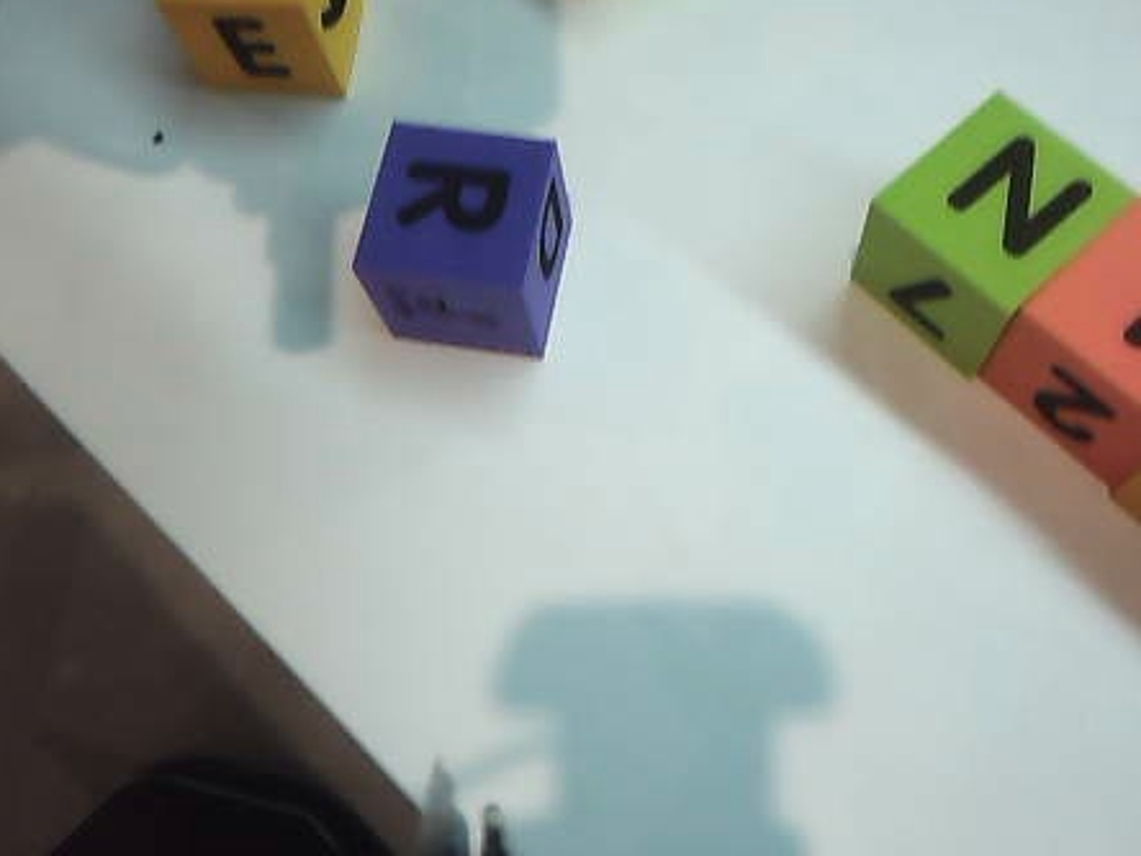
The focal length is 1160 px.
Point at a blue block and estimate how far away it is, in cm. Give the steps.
Location: (458, 260)
Edges: (448, 340), (478, 134)
Size in the image = √((478 - 448)² + (340 - 134)²) = 208 px
Real size ≈ 6.4 cm
Distance = focal length × real size / size in the image = 1160 × 6.4 / 208 = 35.7 cm
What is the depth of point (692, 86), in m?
0.404
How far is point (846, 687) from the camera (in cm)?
32.8
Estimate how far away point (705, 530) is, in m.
0.348
